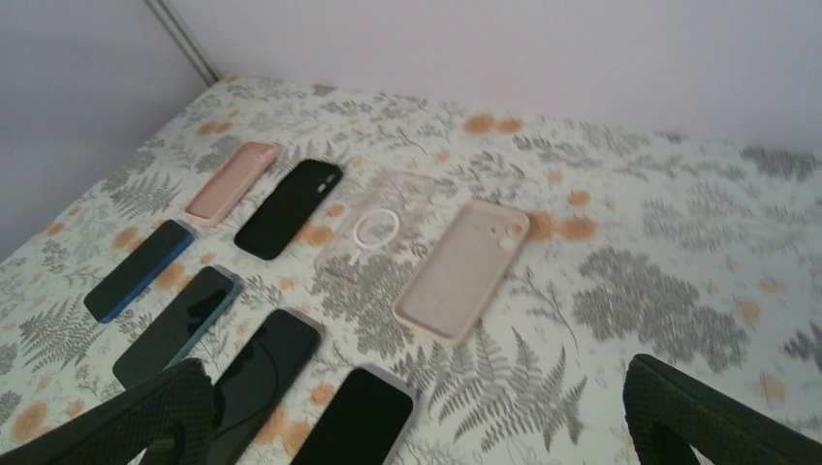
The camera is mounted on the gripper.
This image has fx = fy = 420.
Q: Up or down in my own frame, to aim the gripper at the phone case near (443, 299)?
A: down
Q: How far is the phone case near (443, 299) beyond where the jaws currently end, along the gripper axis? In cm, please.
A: about 25 centimeters
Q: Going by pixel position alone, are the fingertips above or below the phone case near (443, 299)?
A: below
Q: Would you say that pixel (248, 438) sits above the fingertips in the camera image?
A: no
